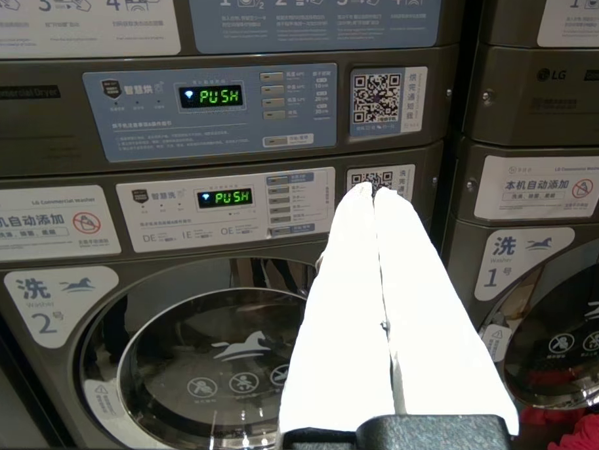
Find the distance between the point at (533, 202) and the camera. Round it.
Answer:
63 centimetres
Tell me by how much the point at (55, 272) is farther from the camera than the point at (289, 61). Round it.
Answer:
12 centimetres
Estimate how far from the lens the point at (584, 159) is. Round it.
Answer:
59 centimetres
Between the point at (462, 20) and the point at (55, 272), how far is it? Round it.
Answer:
64 centimetres
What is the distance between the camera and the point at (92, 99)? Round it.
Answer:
49 centimetres
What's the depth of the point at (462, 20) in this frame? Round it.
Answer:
53 centimetres
